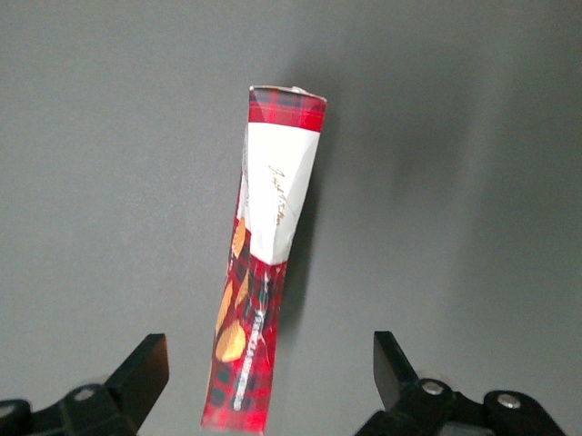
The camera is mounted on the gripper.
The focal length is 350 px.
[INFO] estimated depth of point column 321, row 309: 12.5 inches
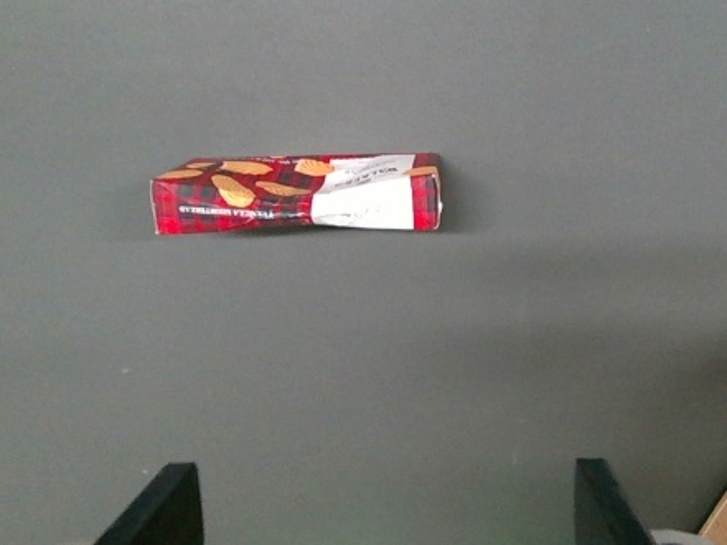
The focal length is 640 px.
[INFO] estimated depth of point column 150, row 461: 26.4 inches
